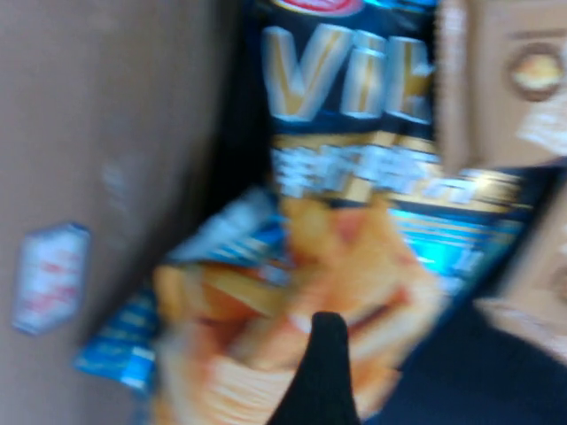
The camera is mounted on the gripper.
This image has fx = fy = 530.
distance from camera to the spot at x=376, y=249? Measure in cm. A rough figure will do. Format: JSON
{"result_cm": 19}
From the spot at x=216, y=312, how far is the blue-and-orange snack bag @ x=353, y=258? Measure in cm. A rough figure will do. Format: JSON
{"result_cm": 5}
